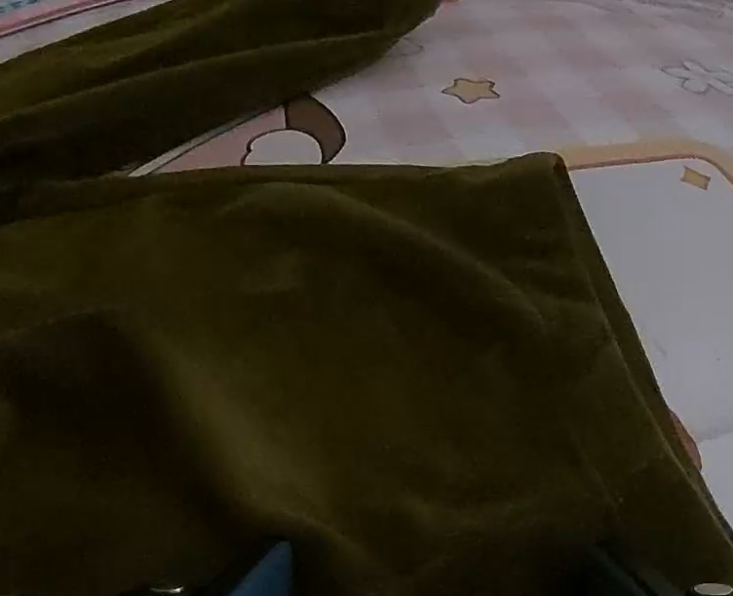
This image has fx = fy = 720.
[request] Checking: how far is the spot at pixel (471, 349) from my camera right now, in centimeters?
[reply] 19.9
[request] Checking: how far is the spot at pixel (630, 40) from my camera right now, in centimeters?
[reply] 37.0
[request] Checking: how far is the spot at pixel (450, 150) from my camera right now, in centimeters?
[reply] 28.6
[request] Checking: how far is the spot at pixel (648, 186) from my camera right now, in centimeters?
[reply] 26.2
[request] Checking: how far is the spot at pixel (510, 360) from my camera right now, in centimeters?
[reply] 19.4
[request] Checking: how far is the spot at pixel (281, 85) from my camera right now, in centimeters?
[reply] 32.1
